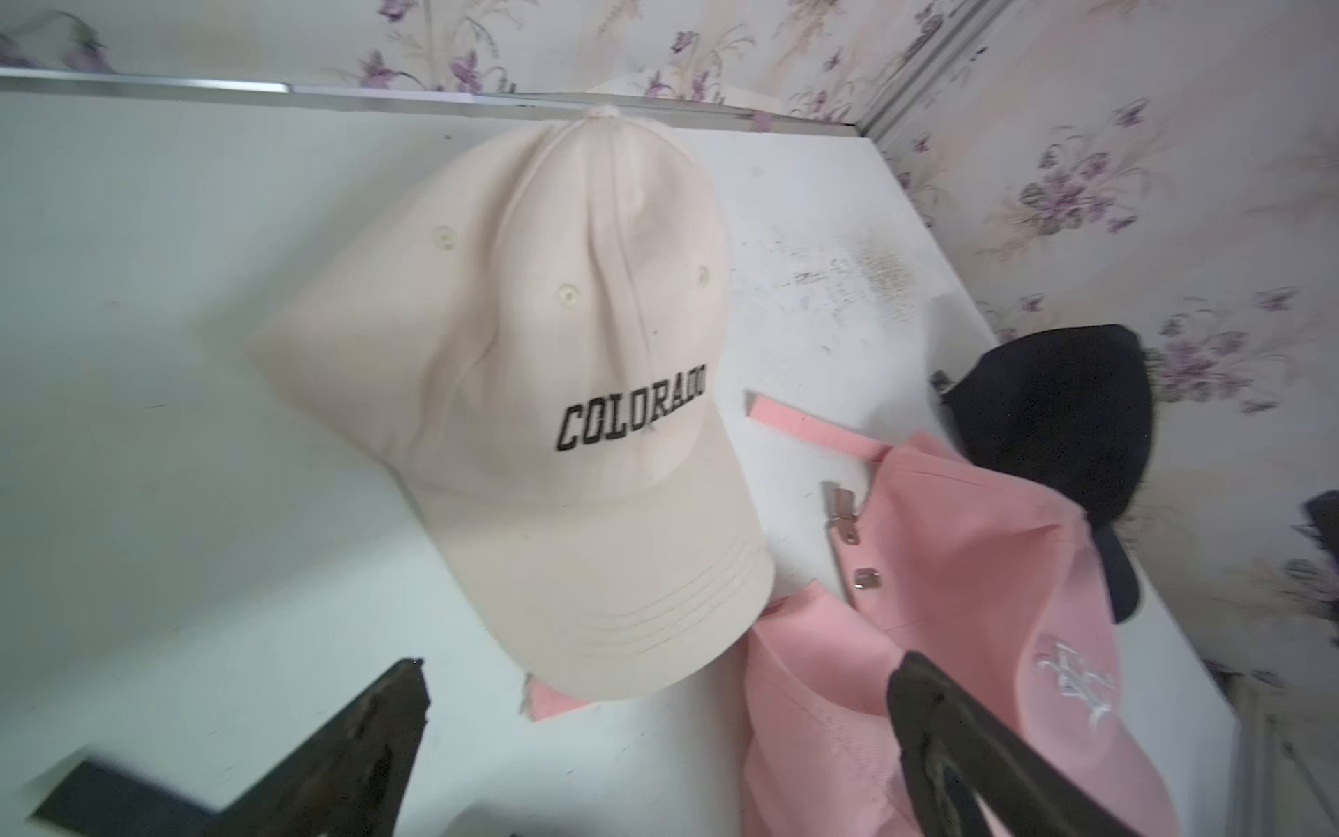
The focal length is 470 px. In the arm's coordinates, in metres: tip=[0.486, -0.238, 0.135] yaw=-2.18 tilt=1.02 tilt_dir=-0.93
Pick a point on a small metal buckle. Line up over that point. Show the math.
Small metal buckle: at (844, 501)
Where the gripper would land: (524, 674)
Offset right in the picture ~ 0.199 m
Offset up in the picture ~ 0.095 m
Picture right, in the arm's axes = (cos(yaw), sin(yaw)) = (cos(-2.18), sin(-2.18)) = (-0.572, -0.820)
Picture up, in the arm's axes = (-sin(yaw), cos(yaw)) = (0.820, -0.572)
Move = offset right * picture right + offset up * picture up = 0.199 * (-0.572, -0.820) + 0.095 * (0.820, -0.572) = (-0.036, -0.218) m
Target = tip + move = (0.486, -0.238) + (-0.036, -0.218) = (0.450, -0.456) m
Length of the move = sqrt((-0.036)**2 + (-0.218)**2) = 0.221 m
Lined up before the move (within 0.02 m)? 0.221 >= 0.02, so no
